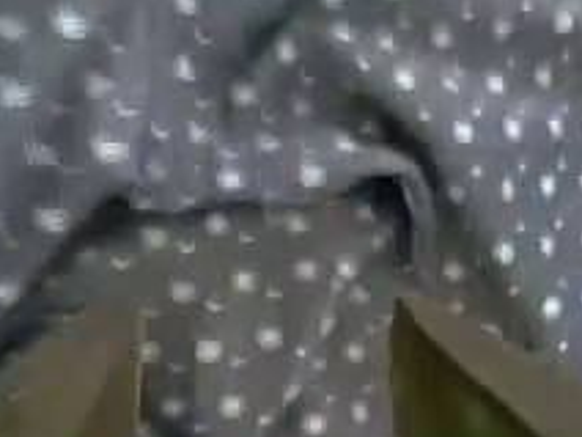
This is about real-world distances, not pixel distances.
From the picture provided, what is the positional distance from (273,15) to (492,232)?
0.075 m

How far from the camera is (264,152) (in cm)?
21.6

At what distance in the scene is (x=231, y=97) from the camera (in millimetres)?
217

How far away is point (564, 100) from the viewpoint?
23.6cm

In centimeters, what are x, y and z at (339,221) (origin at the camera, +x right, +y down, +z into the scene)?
(1.1, 0.0, 22.4)

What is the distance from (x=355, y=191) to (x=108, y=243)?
6.2 centimetres

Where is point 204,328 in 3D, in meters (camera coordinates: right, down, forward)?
(-0.021, 0.026, 0.212)

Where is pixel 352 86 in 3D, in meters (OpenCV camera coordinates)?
(0.014, -0.032, 0.219)

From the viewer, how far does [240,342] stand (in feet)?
0.700

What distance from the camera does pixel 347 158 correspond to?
21.8 cm

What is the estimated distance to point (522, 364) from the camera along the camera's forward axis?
0.089 meters

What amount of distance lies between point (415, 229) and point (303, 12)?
60mm

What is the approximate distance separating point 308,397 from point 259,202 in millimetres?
49

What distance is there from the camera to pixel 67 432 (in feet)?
0.226

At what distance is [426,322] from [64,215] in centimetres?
12.8

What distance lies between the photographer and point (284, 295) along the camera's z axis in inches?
8.57

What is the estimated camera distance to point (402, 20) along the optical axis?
0.742 ft
